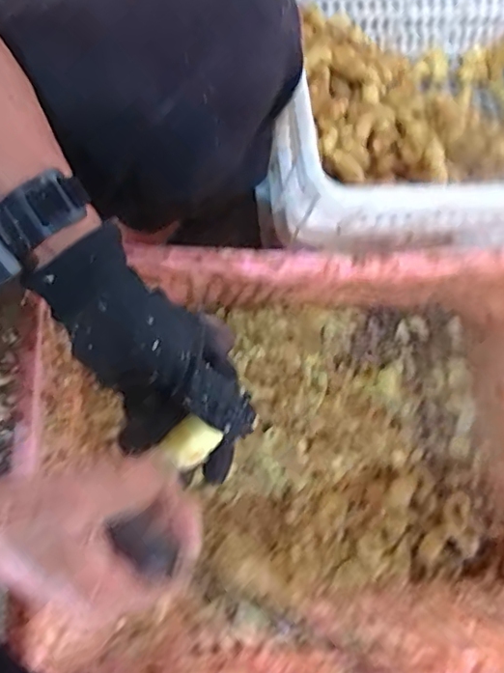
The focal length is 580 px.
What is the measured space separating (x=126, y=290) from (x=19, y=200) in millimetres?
84

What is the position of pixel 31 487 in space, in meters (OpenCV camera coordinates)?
(-0.116, 0.077, 0.311)

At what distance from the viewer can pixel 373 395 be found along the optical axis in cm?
77.7

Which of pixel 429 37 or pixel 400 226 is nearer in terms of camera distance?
pixel 400 226

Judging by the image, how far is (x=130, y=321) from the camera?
351mm

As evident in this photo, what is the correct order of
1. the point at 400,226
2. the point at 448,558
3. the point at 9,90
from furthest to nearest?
the point at 448,558 → the point at 400,226 → the point at 9,90

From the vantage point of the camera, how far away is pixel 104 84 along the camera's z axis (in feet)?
1.147

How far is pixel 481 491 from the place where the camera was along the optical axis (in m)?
0.771

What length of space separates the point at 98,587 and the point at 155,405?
0.127 metres

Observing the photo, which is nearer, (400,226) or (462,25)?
(400,226)

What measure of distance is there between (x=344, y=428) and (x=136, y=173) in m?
0.436

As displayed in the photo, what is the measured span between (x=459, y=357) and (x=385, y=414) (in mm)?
121

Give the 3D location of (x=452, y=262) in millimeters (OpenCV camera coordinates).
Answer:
(180, -70, 541)

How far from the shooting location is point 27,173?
1.086ft

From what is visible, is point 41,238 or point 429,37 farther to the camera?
point 429,37

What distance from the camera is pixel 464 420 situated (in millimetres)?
782

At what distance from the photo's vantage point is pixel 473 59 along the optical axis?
84.9 cm

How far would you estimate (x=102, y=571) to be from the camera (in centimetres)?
30.9

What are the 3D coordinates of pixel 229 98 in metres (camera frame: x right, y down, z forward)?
(-0.015, -0.158, 0.367)

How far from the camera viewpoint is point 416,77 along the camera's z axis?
829mm

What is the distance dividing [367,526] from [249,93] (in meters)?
0.535

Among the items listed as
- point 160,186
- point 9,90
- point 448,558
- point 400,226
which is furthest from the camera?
point 448,558

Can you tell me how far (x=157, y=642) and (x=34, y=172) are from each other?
1.407 ft
